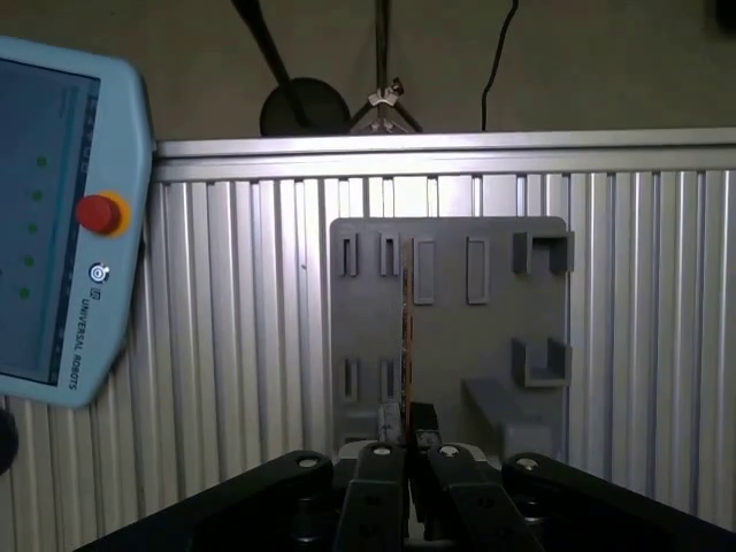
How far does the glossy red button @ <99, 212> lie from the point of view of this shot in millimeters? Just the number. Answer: 348
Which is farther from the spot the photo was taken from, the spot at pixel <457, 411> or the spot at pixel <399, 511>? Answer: spot at pixel <457, 411>
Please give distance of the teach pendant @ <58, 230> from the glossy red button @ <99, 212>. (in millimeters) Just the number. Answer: 58
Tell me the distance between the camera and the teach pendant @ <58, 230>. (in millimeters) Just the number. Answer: 374
